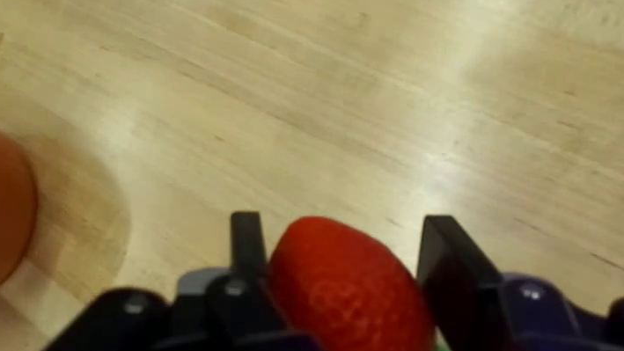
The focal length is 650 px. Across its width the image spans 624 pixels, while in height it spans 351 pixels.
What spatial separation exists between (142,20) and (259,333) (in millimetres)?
279

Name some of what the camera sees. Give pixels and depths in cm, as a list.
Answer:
- orange bowl [6, 215]: 31.3 cm

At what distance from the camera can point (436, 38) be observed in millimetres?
286

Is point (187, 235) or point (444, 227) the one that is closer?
point (444, 227)

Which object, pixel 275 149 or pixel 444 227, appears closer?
pixel 444 227

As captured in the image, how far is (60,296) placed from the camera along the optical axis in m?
0.33

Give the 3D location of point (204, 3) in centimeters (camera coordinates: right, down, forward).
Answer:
(-5.6, -8.9, 33.2)

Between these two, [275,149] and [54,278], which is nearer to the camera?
[275,149]

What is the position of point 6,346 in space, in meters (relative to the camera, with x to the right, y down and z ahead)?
(-0.167, 0.094, 0.336)

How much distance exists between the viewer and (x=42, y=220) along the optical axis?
0.34 metres

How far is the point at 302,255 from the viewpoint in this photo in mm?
158

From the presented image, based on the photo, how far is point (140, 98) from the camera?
0.34 m

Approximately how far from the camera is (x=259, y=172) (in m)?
0.30

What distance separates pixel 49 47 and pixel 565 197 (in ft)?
0.93

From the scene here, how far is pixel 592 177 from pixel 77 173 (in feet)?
0.81

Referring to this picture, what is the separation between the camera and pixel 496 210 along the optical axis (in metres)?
0.26

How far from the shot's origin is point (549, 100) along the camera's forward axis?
0.872 feet
